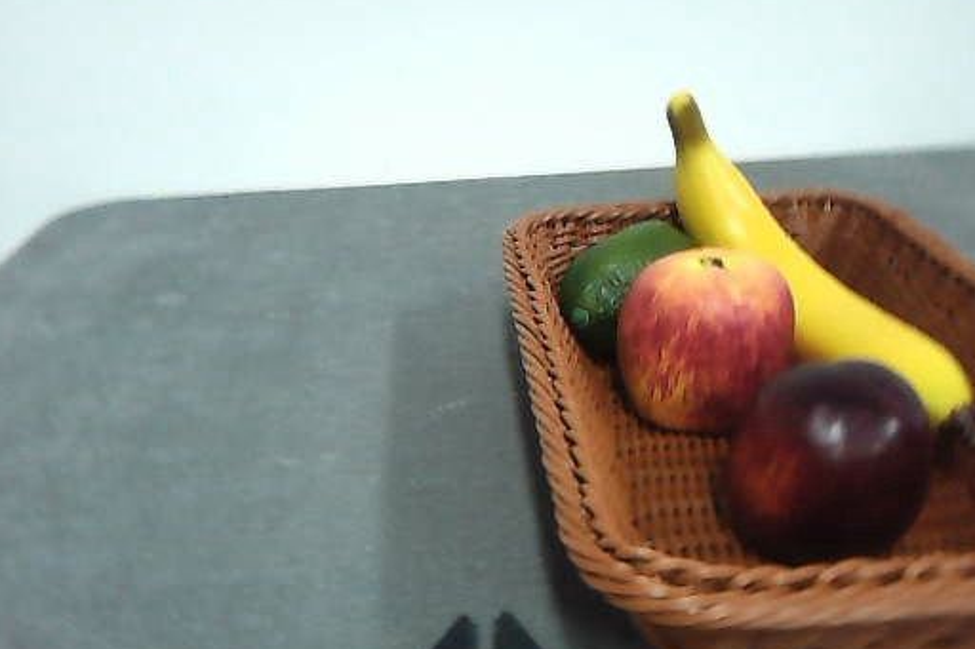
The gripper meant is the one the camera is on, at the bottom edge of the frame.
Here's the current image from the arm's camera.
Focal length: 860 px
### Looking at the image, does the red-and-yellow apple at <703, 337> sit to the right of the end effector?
Yes

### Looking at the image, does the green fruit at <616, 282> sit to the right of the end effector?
Yes

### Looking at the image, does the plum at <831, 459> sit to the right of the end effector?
Yes

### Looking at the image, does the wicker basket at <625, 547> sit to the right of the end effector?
Yes

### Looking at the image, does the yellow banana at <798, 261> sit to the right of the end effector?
Yes

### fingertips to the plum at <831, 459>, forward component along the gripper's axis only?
It's 0.134 m.

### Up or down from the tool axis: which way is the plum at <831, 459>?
For pointing at the plum at <831, 459>, the required vertical shift in gripper coordinates is down.

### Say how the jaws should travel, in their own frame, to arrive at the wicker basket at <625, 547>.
Shift 0.034 m right, 0.033 m down and 0.090 m forward.

